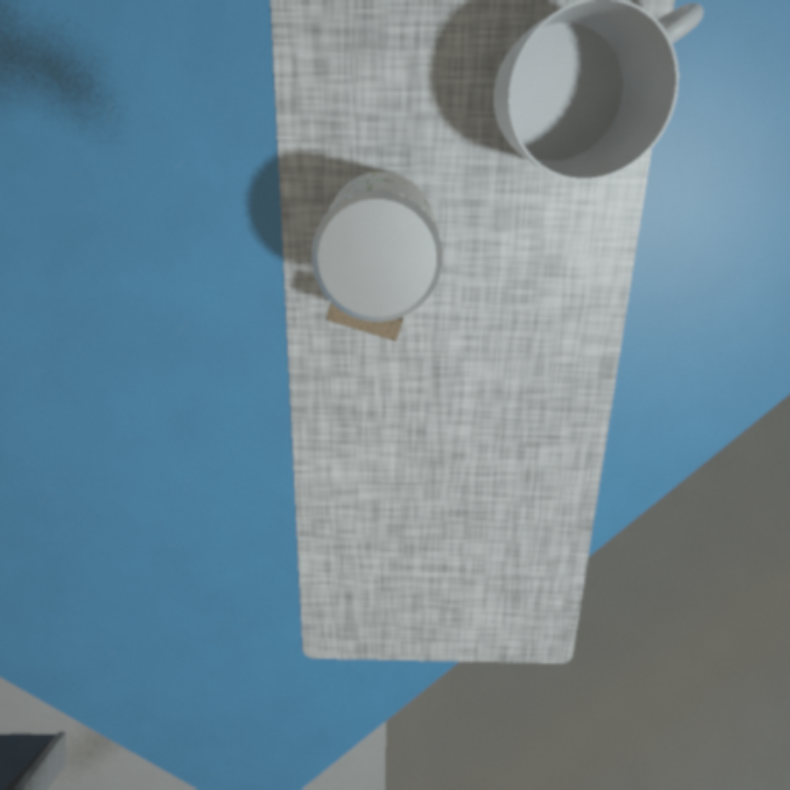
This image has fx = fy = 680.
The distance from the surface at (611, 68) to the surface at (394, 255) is 20.1 centimeters.
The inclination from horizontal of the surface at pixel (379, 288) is 0 degrees.
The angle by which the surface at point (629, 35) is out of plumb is 2 degrees.
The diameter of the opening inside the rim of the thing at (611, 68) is 8.7 centimeters.
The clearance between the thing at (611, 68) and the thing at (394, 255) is 6.1 centimeters.
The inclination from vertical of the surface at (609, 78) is 90 degrees.
